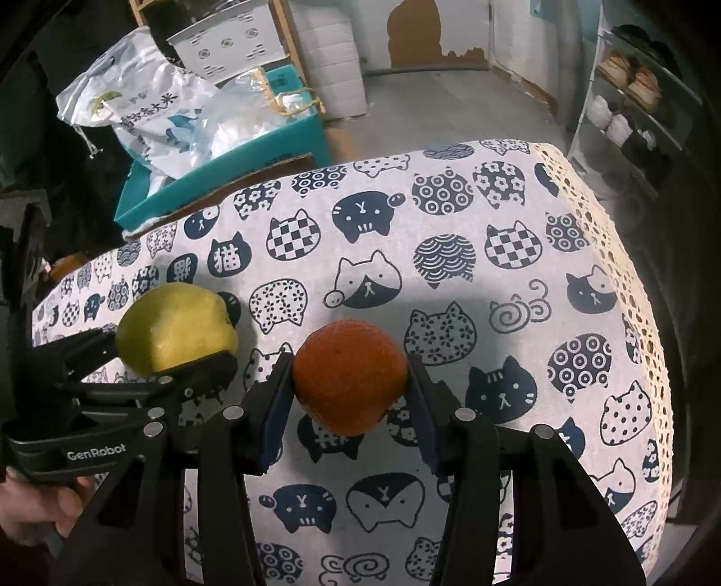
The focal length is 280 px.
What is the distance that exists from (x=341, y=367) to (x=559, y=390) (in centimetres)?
12.3

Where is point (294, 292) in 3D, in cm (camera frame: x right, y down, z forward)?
(-3.6, 0.0, 18.3)

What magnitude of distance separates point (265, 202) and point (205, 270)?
7.0 centimetres

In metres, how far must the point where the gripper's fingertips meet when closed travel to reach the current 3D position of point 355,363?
0.035

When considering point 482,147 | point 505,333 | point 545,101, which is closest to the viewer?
point 505,333

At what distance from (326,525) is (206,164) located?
0.392 metres

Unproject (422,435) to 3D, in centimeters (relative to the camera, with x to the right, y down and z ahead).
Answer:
(2.4, 4.7, 8.0)

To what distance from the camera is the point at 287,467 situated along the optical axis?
13.8 cm

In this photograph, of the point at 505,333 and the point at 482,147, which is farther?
the point at 482,147

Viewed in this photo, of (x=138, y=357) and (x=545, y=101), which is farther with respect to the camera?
(x=545, y=101)

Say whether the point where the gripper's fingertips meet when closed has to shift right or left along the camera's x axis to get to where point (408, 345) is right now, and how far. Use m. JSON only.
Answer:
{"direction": "right", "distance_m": 0.033}

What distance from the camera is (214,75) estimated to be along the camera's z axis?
40.5 cm

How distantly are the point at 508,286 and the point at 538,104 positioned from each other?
1347 millimetres

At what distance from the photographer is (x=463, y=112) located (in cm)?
83.9

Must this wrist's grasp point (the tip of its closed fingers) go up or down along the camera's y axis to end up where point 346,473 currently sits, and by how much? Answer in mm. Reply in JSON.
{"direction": "down", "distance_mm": 65}

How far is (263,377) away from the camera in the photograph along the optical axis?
16.6cm

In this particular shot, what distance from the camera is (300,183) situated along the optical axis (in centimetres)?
19.5

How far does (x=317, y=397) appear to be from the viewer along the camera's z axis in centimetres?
9.6

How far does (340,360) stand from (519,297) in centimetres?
11.8

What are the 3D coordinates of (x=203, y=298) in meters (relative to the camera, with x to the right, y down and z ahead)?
(-0.083, 0.004, 0.143)

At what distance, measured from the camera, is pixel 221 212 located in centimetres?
20.3

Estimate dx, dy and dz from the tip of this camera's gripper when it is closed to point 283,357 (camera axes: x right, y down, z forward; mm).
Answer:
(-28, -9, -17)

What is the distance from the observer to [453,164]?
0.569ft

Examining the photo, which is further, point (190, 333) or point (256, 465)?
point (190, 333)

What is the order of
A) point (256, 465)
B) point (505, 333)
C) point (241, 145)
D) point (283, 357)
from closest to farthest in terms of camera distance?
point (256, 465) → point (283, 357) → point (505, 333) → point (241, 145)

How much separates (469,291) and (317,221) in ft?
0.357

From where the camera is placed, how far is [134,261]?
0.213m
